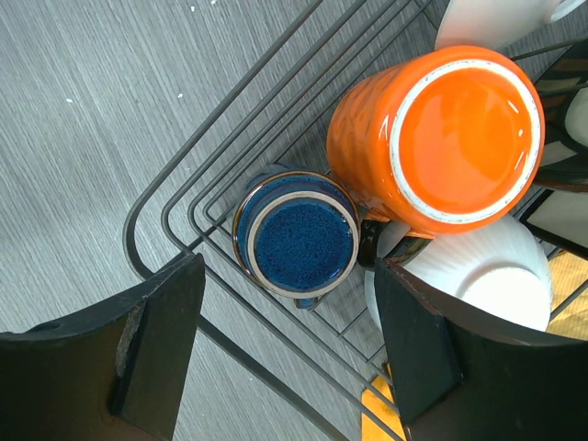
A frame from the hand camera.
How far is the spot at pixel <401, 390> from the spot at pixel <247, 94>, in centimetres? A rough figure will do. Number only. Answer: 20
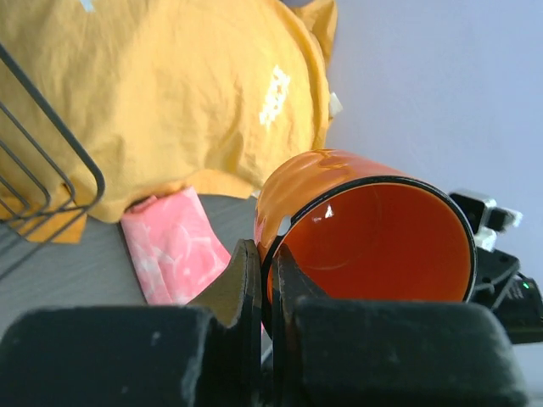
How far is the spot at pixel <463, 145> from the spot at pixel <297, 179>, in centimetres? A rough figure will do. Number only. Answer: 66
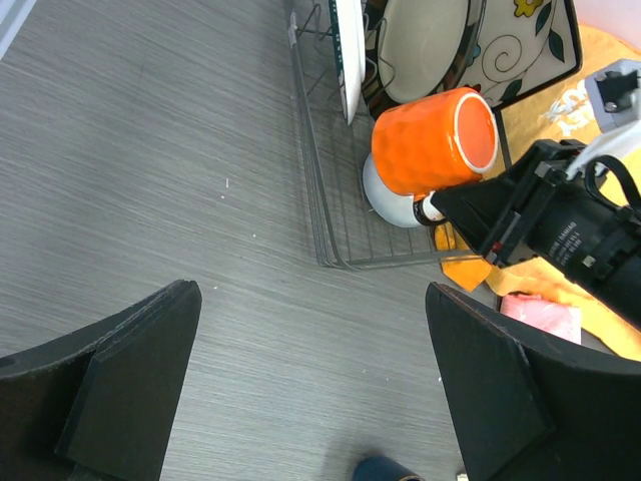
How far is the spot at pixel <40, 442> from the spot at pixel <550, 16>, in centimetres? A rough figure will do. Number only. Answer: 50
